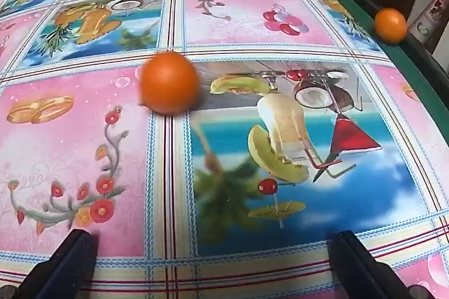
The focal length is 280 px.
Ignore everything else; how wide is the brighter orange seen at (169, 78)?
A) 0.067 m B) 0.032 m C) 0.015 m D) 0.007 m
B)
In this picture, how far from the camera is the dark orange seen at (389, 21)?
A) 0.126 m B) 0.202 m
B)
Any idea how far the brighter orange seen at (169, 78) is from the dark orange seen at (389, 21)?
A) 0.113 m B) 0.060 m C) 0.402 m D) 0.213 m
D)
